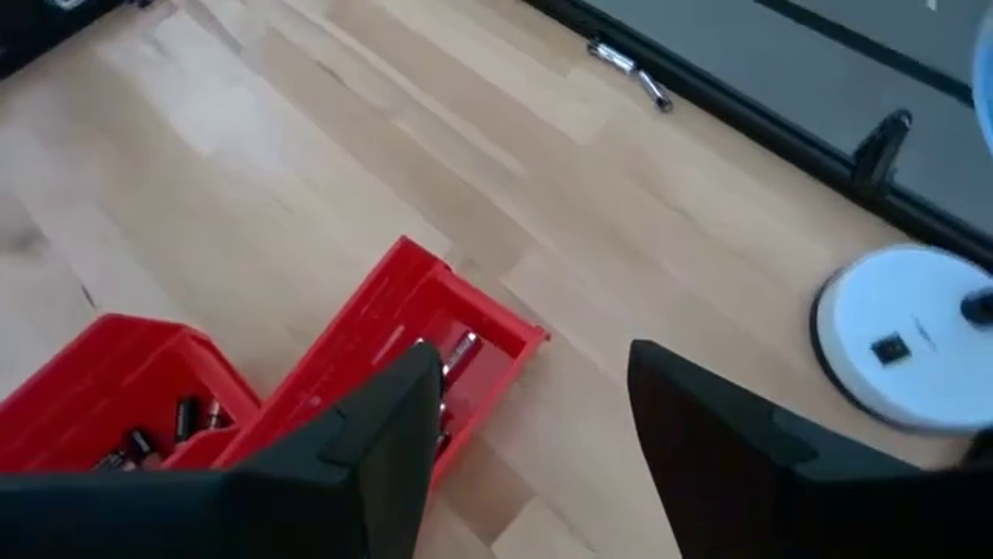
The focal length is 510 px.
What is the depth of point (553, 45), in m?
0.489
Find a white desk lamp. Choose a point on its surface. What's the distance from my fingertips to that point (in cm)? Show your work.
Where the fingertips would meet: at (543, 362), depth ~ 10.9 cm
White desk lamp: at (902, 315), depth ~ 34.1 cm
Ahead = object depth - fingertip depth = 34.1 - 10.9 = 23.2 cm
Right of the fingertips ~ 26.8 cm
Down from the fingertips ~ 0.9 cm
Straight-line distance = sqrt(ahead**2 + right**2 + down**2) = sqrt(23.2**2 + 26.8**2 + 0.9**2) = 35.5 cm
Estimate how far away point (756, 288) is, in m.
0.385
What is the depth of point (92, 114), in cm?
49.4
